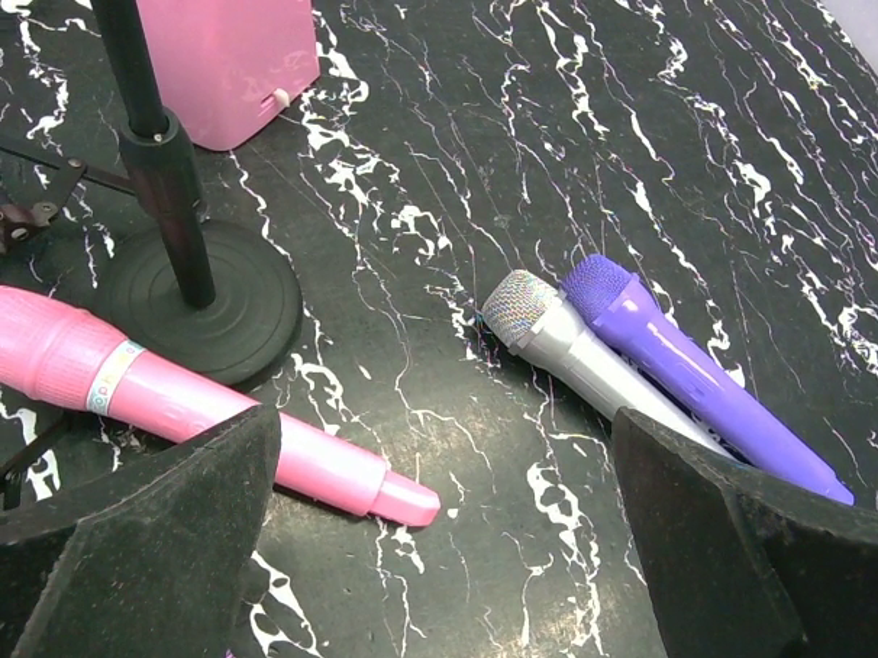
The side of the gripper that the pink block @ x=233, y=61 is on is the left.
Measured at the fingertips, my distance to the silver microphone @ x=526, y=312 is 19 centimeters.
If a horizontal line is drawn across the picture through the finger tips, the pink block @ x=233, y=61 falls above it.
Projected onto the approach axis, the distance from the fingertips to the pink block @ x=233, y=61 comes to 25 centimeters.
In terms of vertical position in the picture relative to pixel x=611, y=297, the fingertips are further down.
